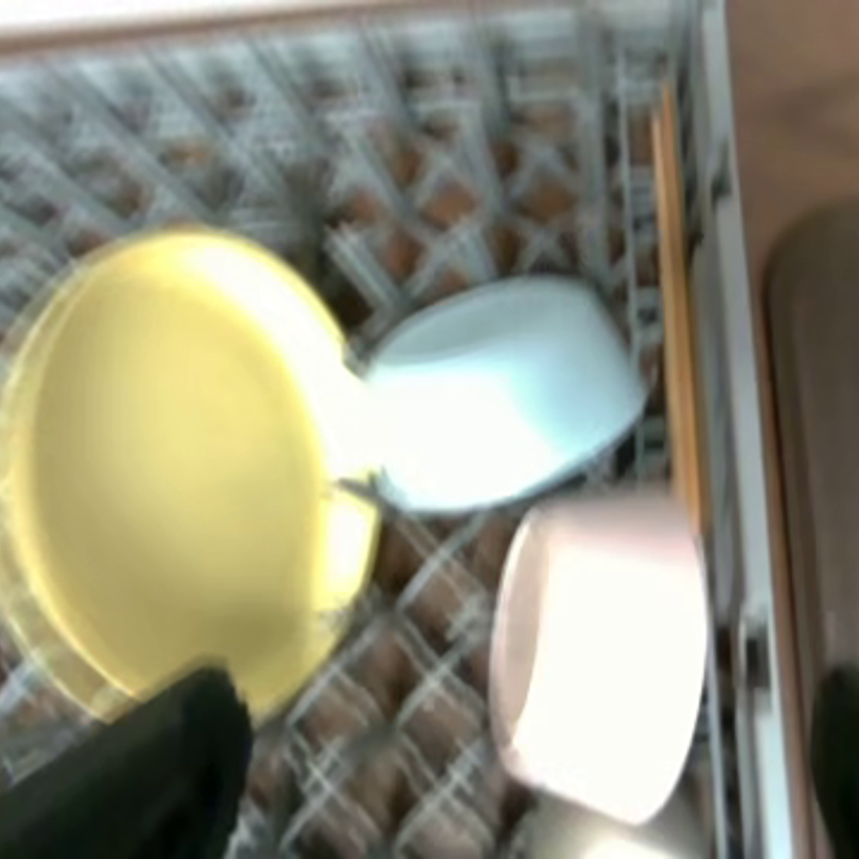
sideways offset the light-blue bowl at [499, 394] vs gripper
0.6 centimetres left.
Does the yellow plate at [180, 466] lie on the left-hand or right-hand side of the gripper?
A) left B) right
A
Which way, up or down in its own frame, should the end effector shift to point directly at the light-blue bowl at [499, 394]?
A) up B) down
B
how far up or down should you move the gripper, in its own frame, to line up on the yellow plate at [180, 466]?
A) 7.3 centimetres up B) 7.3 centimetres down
B
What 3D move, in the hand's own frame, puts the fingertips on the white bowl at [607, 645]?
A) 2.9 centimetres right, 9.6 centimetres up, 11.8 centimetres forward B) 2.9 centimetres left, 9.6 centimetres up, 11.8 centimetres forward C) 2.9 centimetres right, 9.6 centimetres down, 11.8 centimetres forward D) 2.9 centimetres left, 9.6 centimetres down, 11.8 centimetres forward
C
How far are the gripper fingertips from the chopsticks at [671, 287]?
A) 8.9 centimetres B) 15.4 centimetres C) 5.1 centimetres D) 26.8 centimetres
D
